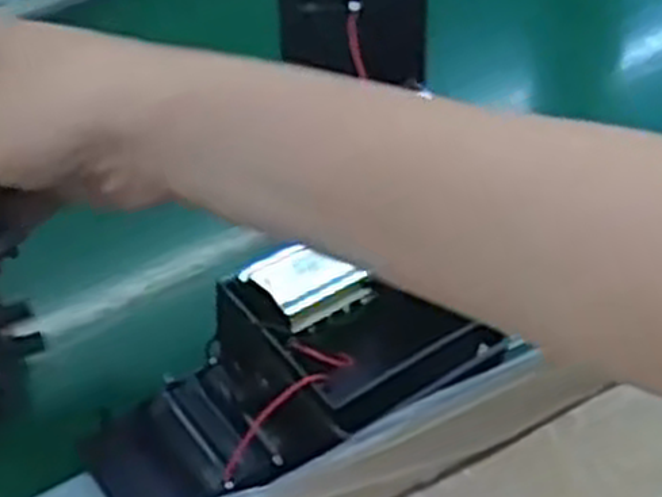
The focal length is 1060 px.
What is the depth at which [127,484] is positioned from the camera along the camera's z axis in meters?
0.425

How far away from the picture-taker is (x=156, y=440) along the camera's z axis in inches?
17.08

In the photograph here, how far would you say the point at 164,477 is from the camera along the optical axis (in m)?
0.424

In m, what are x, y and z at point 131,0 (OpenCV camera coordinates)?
(-0.129, -0.161, 0.690)

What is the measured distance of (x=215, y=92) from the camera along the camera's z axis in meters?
0.347

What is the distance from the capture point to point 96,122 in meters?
0.357

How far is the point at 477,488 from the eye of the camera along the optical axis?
434mm

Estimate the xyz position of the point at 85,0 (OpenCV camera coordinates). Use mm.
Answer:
(-152, -154, 660)

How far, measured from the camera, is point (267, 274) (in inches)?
18.85

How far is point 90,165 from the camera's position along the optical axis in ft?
1.221

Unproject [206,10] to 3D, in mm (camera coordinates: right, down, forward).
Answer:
(-84, -161, 719)

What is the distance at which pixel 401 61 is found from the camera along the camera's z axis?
573 mm

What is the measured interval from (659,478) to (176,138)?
0.240m
